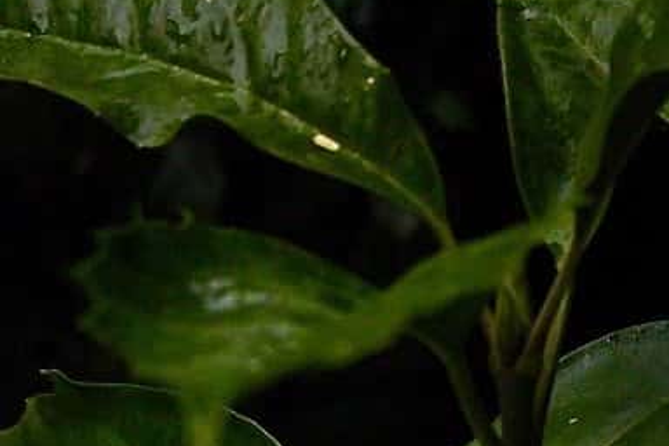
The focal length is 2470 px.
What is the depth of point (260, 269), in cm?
39.4
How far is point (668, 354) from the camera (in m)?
0.55
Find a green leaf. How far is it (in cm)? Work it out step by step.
Location: (265, 304)
Edges: (84, 317), (540, 241)
Size in the image = sqrt((540 - 84)^2 + (317 - 241)^2) = 462 px
Actual size: about 6.9 cm
Distance from the camera = focal length * actual size / size in the image = 2470 * 6.9 / 462 = 36.9 cm
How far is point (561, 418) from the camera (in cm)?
55.1
